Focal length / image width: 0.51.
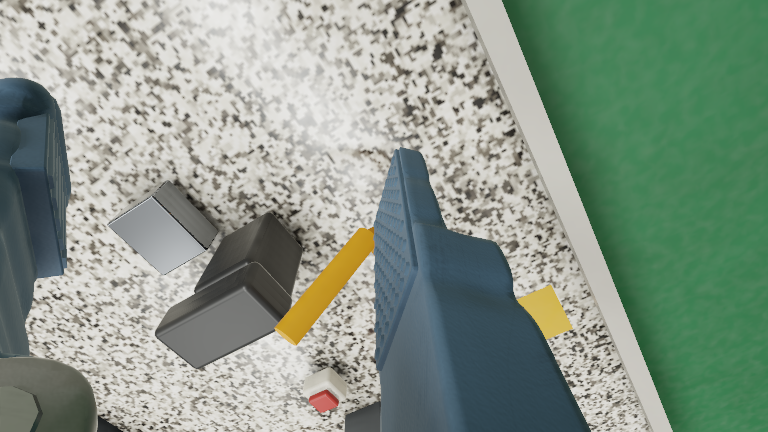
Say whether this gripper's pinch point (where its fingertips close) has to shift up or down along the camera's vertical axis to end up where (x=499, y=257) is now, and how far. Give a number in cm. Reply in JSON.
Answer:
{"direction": "down", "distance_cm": 1.9}

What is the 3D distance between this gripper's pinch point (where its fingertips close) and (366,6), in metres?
0.183

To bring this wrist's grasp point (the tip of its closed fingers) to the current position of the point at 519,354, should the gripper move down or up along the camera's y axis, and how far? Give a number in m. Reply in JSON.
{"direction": "down", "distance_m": 0.032}

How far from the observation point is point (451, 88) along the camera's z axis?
0.987 feet

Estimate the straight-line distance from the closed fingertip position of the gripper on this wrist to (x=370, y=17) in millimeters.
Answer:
181

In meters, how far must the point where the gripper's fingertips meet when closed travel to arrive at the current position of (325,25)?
0.183

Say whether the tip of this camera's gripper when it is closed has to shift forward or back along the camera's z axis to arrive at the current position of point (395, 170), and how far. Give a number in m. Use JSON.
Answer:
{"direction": "back", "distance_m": 0.019}

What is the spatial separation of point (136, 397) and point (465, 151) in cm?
45.2

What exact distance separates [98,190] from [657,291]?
1.769m

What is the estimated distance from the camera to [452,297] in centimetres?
7.0

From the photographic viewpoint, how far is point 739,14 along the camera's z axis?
1064 mm

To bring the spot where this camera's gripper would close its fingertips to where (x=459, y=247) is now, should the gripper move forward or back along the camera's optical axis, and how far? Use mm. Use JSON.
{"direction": "back", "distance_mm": 59}

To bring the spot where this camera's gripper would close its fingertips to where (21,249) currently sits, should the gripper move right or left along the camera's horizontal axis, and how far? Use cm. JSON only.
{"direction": "left", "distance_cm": 6.8}

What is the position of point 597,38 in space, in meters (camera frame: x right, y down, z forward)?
(0.570, -0.474, 1.082)

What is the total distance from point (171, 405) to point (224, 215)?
273 millimetres

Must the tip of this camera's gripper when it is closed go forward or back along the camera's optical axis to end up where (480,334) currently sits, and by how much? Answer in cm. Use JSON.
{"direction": "back", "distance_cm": 8.1}

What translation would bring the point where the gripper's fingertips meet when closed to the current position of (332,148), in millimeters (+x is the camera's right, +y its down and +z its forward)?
(-40, -43, 177)

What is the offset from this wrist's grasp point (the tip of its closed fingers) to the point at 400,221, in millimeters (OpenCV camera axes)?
(5, 12, -48)

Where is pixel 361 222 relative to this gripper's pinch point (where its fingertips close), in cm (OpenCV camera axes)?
(-1.9, 1.6, 21.1)

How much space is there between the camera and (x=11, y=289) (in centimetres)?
6.4
